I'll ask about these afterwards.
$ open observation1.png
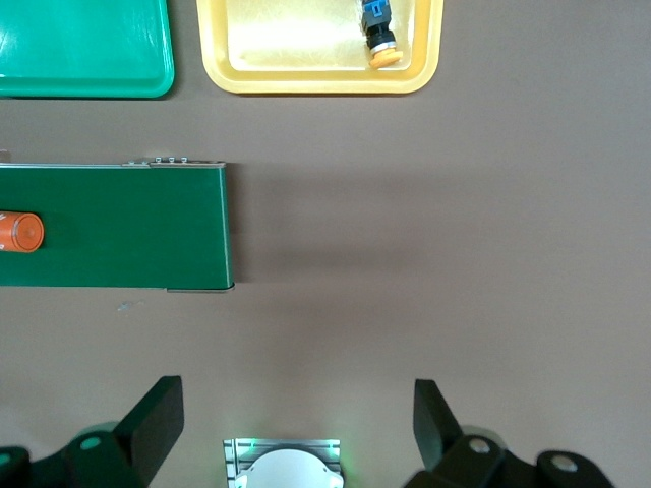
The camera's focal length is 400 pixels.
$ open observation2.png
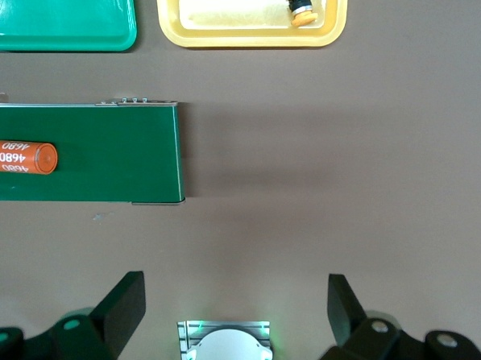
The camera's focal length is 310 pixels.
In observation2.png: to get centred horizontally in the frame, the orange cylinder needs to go right.
